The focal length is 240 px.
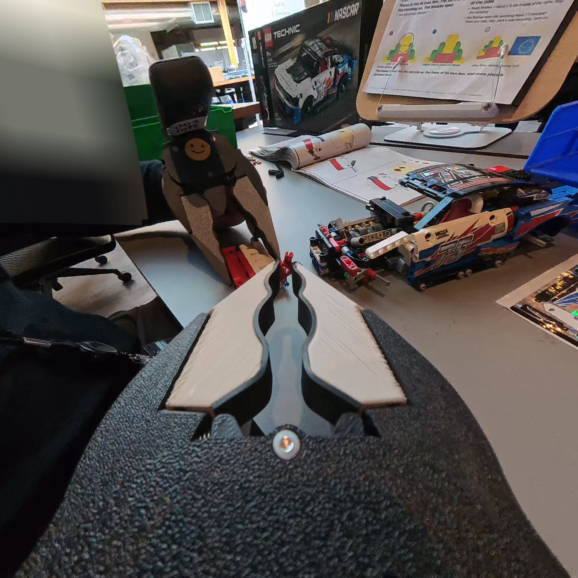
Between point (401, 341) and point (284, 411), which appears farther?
point (284, 411)

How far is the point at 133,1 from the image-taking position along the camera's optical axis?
15.141 feet

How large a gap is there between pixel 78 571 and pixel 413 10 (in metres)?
0.76

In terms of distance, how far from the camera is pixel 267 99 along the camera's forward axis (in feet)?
2.81

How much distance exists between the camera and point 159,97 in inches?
7.08

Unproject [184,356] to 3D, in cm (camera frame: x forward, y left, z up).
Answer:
(7.6, 3.3, -2.1)

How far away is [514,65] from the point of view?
384 mm

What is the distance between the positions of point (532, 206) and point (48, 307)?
0.45 meters

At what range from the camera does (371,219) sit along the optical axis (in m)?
0.26

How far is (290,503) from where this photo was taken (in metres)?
0.04

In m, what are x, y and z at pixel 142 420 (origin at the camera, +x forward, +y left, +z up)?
(0.059, 0.036, -0.032)

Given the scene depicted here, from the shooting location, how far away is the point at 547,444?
0.423ft

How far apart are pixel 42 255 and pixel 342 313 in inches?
18.95

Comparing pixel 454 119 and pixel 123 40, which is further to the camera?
pixel 123 40

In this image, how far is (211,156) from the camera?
259 mm

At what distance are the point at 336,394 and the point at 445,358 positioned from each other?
0.14m

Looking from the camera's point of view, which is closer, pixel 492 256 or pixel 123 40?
pixel 492 256

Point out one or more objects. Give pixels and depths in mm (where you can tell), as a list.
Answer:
- small red plastic connector pin [286, 265]
- open paper instruction booklet [350, 166]: 470 mm
- black cardboard set box [309, 72]: 675 mm
